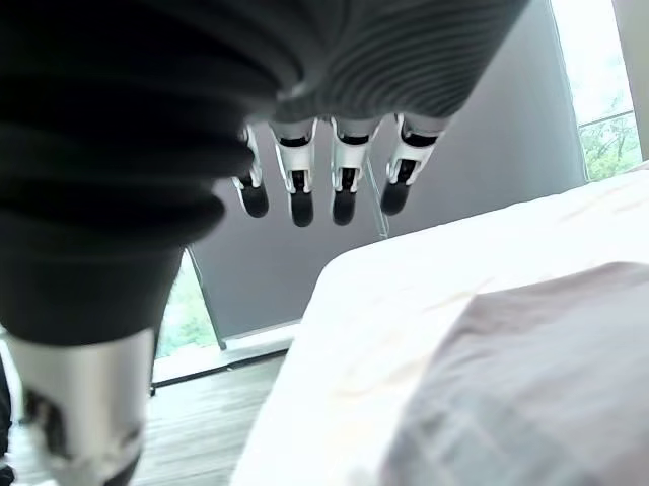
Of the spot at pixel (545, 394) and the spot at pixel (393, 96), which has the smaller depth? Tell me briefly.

The spot at pixel (393, 96), by the look of it.

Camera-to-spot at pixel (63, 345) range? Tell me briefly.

69 millimetres from the camera.

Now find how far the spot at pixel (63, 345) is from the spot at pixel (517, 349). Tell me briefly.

Just about 200 millimetres.

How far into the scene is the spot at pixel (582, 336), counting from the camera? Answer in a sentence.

I'd estimate 174 millimetres.

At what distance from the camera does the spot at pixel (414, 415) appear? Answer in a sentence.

I'd estimate 154 millimetres.

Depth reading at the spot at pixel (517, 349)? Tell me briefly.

Approximately 175 millimetres.

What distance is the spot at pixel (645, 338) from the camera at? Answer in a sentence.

The camera is 159 millimetres from the spot at pixel (645, 338).

